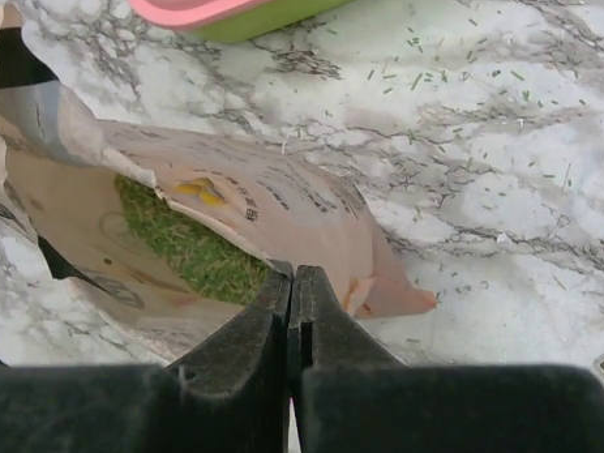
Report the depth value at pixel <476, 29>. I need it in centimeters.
40.7
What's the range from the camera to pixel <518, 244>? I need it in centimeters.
37.0
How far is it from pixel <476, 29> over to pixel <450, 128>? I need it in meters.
0.087
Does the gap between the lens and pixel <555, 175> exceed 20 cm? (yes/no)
yes
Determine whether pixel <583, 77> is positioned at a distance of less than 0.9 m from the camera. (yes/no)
yes
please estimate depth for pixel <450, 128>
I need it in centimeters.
40.0
